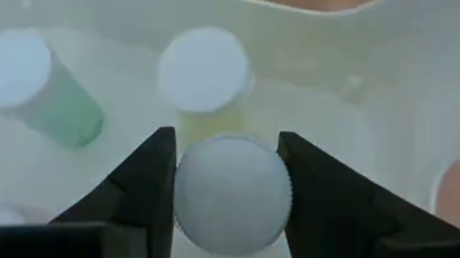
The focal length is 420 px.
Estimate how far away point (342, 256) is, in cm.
7.2
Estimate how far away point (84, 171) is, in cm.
17.9
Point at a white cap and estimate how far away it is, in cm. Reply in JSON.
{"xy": [233, 191], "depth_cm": 8.6}
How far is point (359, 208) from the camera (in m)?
0.07
